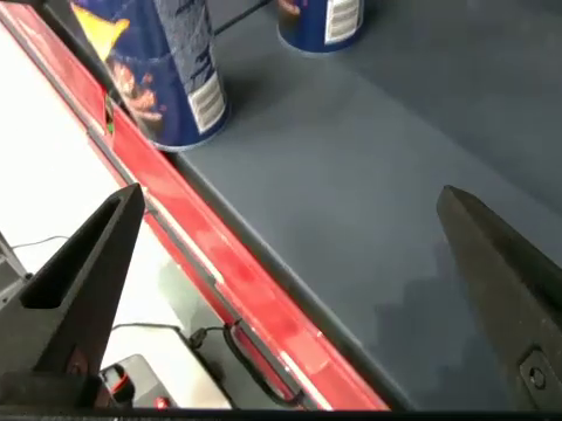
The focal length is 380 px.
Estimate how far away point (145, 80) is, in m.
0.202
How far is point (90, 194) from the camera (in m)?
1.292
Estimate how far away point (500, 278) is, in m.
0.091
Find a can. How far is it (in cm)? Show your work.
Location: (320, 25)
Opposite edges: (278, 26), (361, 26)
Apparent size = 361 − 278 = 83 px
True size ≈ 5.8 cm
Distance from the camera = focal length × true size / apparent size = 380 × 5.8 / 83 = 26.6 cm
